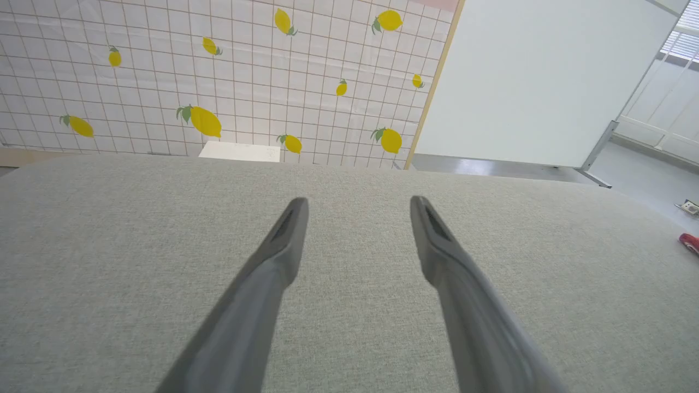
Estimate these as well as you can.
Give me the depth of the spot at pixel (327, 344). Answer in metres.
Roughly 0.174m
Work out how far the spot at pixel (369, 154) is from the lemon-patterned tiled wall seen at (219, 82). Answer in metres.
Roughly 0.517m
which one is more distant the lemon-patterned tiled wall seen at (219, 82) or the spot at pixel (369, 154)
The spot at pixel (369, 154)
